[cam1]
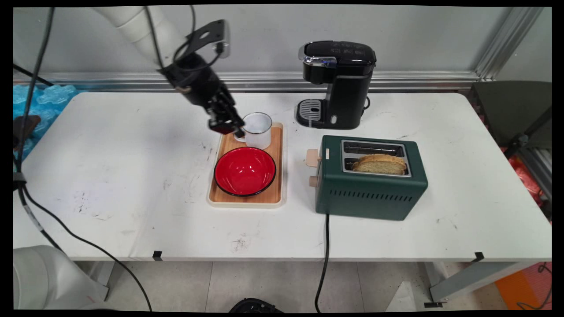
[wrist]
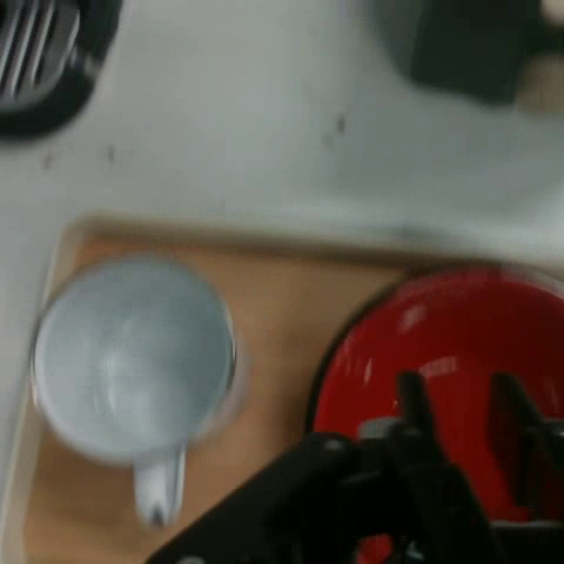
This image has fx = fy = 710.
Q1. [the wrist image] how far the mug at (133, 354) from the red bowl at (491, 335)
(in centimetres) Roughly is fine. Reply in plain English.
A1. It comes to 18 cm.

